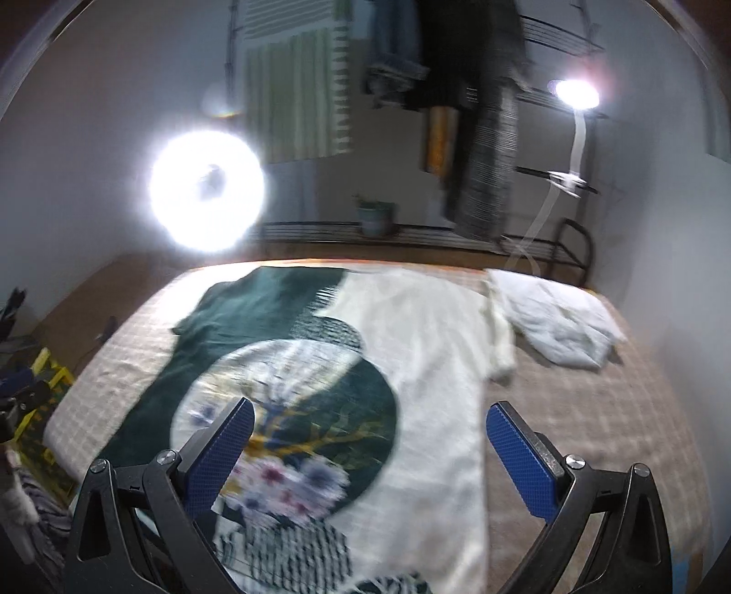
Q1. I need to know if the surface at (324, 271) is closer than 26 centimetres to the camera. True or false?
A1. false

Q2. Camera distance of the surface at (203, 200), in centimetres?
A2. It's 59.1 centimetres away.

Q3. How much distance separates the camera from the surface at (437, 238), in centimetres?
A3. Maybe 103.5 centimetres.

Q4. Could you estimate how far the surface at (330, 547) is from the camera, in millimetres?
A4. The depth is 185 millimetres.

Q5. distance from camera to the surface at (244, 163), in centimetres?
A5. Estimated at 59.2 centimetres.

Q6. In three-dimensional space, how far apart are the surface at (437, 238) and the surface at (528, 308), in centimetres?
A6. Somewhere around 67.4 centimetres.

